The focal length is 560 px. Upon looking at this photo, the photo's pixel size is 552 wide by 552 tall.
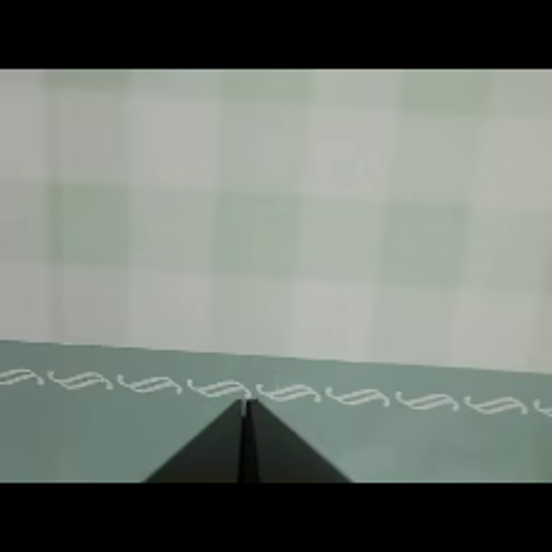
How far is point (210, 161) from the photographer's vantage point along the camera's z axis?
269mm

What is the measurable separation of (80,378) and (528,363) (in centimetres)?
23.3

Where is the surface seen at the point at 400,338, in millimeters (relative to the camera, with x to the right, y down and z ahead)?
(82, 17, 290)

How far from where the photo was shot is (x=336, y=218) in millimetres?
275

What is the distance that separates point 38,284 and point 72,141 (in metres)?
0.073

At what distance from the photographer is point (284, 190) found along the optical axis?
0.272 meters

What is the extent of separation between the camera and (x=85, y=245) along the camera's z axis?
0.920 feet

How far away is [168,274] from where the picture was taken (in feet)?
0.931

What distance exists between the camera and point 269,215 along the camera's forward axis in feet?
0.904

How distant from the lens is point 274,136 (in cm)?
26.6

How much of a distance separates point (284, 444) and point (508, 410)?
19.5cm

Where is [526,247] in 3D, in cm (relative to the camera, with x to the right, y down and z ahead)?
(14.0, -2.9, 27.6)

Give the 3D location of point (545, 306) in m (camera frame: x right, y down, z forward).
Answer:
(0.153, 0.000, 0.284)

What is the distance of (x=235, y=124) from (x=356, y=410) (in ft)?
0.516

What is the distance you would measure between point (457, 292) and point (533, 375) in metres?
0.062

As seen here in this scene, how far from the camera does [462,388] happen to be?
11.63 inches

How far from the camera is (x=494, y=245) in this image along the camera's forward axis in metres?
0.276

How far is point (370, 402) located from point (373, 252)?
7.9cm
